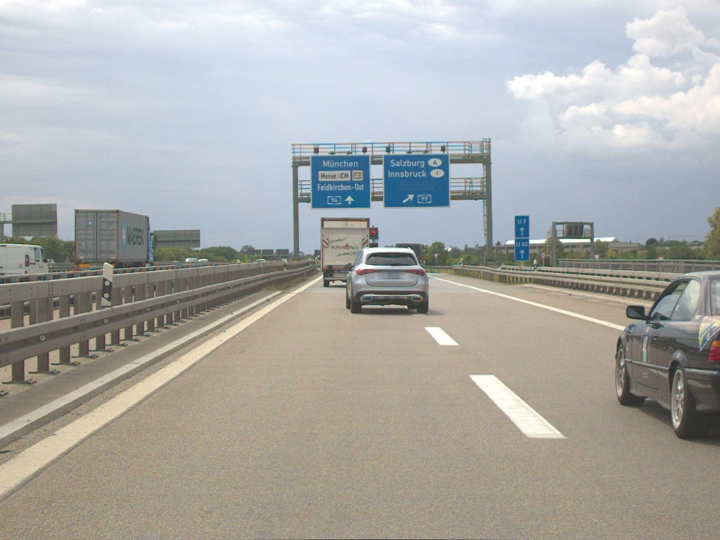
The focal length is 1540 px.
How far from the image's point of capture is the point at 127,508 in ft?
29.5

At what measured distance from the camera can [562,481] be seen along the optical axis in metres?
9.93

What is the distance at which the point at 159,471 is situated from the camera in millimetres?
10363

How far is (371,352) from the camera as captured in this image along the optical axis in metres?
22.0

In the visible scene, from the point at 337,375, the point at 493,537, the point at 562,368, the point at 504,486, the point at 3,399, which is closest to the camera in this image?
the point at 493,537

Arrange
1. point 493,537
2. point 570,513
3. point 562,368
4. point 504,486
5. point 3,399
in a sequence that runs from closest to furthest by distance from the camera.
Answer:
point 493,537 < point 570,513 < point 504,486 < point 3,399 < point 562,368

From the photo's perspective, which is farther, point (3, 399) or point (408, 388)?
point (408, 388)

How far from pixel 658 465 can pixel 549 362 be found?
30.9ft

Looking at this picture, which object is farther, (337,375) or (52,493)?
(337,375)

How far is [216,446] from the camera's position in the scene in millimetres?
11675

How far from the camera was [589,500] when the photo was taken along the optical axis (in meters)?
9.24

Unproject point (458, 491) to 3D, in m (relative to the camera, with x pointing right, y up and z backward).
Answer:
(0.61, -1.36, -9.56)

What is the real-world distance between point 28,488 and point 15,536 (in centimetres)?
152

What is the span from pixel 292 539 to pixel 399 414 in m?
6.07

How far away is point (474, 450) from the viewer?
11.5 meters

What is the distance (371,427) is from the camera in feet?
42.4

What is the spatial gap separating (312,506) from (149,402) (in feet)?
20.1

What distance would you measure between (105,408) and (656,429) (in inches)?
199

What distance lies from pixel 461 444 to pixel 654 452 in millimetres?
1448

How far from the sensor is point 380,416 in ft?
45.1

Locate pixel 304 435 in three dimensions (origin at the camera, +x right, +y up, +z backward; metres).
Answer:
(-0.44, -1.31, -12.29)

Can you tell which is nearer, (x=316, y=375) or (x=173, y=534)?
(x=173, y=534)

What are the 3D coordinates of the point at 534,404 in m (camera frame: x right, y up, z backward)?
(1.68, -1.29, -14.84)
